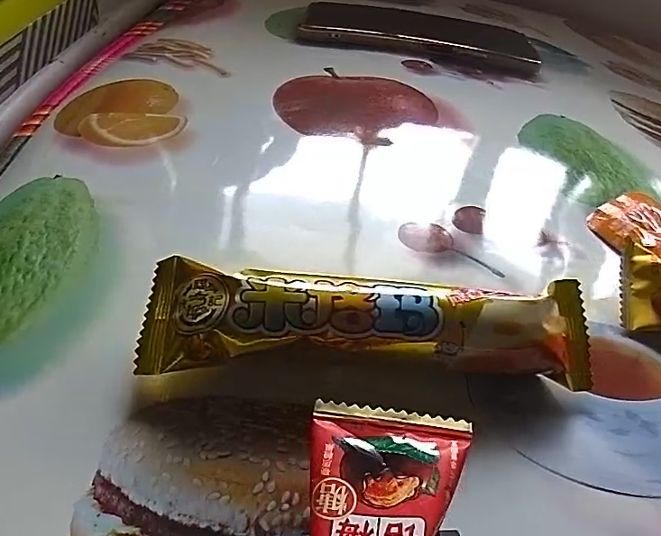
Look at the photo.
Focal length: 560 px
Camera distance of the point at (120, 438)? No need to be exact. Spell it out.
Fourteen centimetres

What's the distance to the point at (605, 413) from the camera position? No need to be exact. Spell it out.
Fifteen centimetres

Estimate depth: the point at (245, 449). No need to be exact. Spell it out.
Fourteen centimetres

